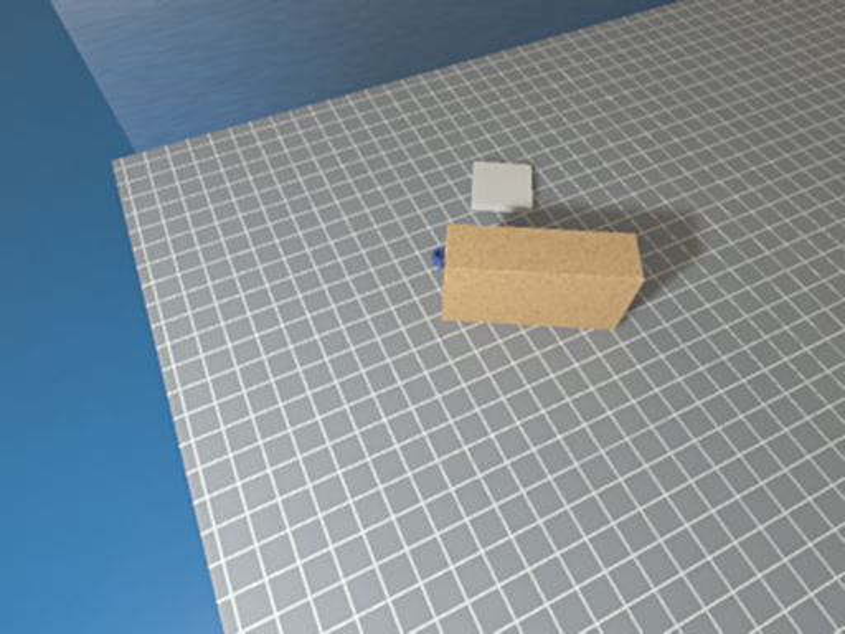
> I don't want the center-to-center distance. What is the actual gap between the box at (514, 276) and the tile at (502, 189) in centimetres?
10.0
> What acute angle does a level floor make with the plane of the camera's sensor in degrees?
32
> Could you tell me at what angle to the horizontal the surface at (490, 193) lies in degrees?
0
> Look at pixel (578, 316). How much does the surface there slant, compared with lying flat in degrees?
90
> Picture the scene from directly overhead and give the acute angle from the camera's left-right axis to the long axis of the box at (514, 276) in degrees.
4
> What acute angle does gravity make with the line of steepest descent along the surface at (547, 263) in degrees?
90
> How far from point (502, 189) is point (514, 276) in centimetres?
19.2
